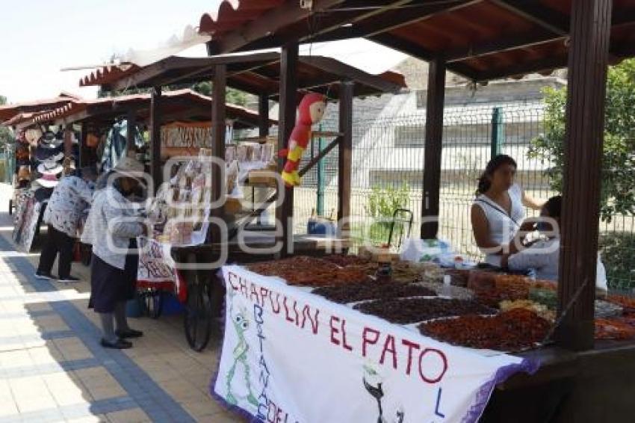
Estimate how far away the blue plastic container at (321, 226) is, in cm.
709.0
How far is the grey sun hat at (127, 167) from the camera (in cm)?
593.8
